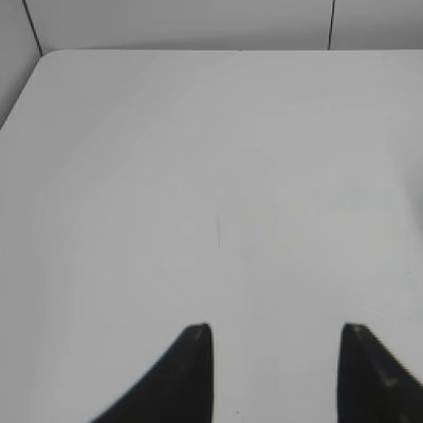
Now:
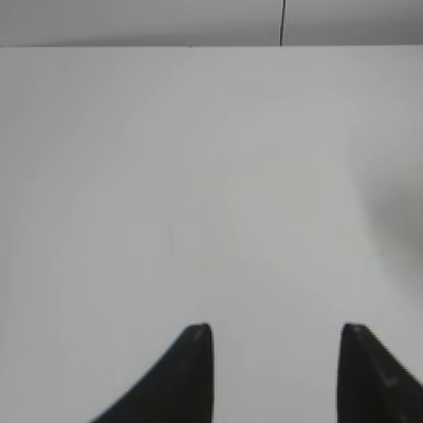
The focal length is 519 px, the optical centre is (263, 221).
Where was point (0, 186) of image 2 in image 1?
[58, 180]
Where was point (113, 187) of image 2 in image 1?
[164, 183]
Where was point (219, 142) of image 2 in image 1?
[266, 141]
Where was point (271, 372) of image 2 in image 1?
[315, 367]
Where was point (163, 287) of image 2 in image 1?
[210, 279]
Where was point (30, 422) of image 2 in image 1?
[81, 403]
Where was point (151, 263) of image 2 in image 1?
[199, 256]
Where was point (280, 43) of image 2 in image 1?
[328, 47]
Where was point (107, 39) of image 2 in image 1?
[160, 43]
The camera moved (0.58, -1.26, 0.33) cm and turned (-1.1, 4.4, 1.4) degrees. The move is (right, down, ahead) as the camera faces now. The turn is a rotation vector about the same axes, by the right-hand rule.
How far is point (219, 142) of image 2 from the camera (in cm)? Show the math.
In image 1: (266, 141)
Lens distortion: small
Without the rotation = (266, 141) rotated by (1.1, -4.4, -1.4) degrees = (224, 131)
Parallax in y = 131 - 142 = -11 px
Pixels from centre = 131 - 221 = -90 px
Depth = (focal length · move down - pixels from centre · move ahead) / parallax = (519 · (-1.26) - (-90) · 0.33) / (-11) = (-653.94 - (-29.7)) / (-11) = -624.24 / (-11) = 56.7 cm
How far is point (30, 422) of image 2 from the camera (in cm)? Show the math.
In image 1: (81, 403)
Lens distortion: small
Without the rotation = (81, 403) rotated by (1.1, -4.4, -1.4) degrees = (41, 402)
Parallax in y = 402 - 422 = -20 px
Pixels from centre = 402 - 221 = 181 px
Depth = (focal length · move down - pixels from centre · move ahead) / parallax = (519 · (-1.26) - 181 · 0.33) / (-20) = (-653.94 - 59.73) / (-20) = -713.67 / (-20) = 35.7 cm
